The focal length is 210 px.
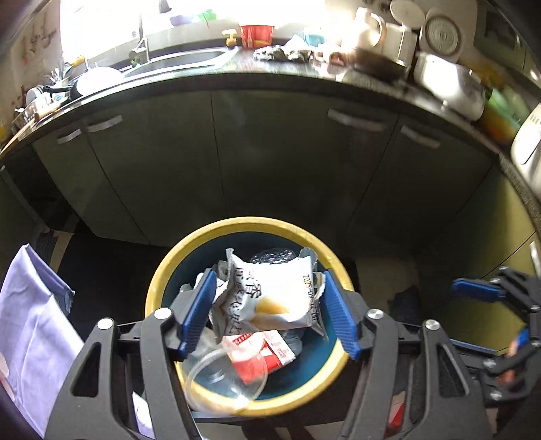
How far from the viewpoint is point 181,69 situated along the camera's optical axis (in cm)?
33.9

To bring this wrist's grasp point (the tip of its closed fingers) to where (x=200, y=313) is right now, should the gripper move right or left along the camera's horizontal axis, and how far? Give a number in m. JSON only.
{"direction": "left", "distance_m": 0.031}

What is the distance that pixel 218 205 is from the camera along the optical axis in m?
0.625

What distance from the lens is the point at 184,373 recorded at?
157mm

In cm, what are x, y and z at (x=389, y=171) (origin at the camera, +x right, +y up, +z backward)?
(32.0, 13.4, -47.4)

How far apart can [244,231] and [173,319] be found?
0.644 feet

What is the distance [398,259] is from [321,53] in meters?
1.034

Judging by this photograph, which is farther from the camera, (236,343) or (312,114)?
(312,114)

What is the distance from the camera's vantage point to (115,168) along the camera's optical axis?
19.34 inches

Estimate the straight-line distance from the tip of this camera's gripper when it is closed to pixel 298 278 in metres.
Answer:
0.020

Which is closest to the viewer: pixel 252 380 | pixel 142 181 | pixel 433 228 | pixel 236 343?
pixel 252 380

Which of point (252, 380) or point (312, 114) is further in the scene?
point (312, 114)

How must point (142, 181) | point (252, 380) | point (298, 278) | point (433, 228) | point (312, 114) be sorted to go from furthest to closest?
point (433, 228) > point (142, 181) > point (312, 114) > point (252, 380) > point (298, 278)

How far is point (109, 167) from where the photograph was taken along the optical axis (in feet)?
1.596

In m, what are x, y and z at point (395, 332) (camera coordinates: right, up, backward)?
(0.049, -0.042, -0.061)

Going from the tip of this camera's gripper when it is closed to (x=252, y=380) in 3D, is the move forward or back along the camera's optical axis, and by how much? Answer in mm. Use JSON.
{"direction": "forward", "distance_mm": 34}

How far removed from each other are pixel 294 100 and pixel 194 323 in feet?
1.313

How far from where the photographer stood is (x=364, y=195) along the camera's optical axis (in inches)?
22.01

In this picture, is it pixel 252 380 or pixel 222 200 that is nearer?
pixel 252 380

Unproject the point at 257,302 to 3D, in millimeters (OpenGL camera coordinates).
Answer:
(-6, -47, -114)

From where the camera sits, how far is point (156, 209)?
651mm

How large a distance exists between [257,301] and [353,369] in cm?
84.9

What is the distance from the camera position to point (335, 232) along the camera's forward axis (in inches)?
28.48

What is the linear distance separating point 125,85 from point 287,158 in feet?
1.463

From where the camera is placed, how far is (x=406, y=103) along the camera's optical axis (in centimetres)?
31.6

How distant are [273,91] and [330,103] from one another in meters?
0.114

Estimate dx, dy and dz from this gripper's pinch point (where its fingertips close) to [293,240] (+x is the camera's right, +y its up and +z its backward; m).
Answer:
(0.032, 0.011, -0.129)
